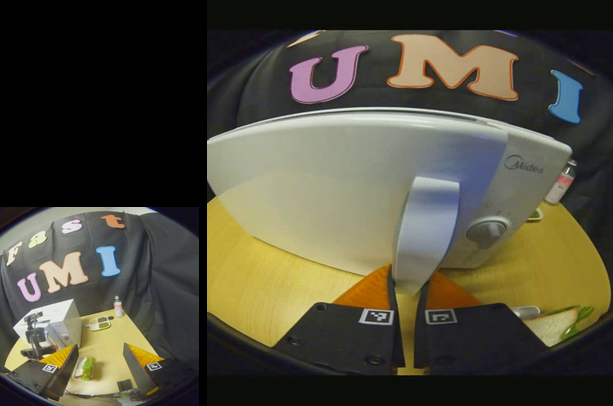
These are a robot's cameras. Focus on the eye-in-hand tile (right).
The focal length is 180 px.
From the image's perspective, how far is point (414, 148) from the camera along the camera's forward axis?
0.255 ft

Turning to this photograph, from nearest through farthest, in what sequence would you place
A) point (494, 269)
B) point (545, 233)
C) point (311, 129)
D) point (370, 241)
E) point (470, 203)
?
point (311, 129)
point (470, 203)
point (370, 241)
point (494, 269)
point (545, 233)

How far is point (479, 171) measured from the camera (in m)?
0.08

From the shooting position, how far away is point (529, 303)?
18.5 centimetres

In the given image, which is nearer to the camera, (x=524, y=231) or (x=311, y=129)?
(x=311, y=129)

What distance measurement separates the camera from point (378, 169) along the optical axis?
0.09 m

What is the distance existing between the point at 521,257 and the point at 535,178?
0.763 feet

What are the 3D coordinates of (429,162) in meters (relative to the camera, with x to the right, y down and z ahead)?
(0.009, -0.022, 0.082)

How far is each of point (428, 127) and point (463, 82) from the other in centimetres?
45.9

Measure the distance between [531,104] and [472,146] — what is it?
19.69 inches

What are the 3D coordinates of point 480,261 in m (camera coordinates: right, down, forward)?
(0.090, 0.085, 0.205)

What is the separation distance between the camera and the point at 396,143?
7.7 cm

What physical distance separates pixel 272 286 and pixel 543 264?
1.481ft

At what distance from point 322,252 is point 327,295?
7.2 cm

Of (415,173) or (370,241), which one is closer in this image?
(415,173)

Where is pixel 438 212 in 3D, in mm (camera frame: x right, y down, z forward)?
(12, 5, 77)

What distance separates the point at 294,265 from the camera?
21.4cm

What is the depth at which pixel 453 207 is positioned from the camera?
78mm

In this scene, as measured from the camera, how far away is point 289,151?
0.09 metres

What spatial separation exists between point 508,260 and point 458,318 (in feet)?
0.81

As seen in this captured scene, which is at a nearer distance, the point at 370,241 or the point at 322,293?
the point at 370,241

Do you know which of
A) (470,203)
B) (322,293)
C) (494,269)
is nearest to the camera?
(470,203)

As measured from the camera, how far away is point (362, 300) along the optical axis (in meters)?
0.08
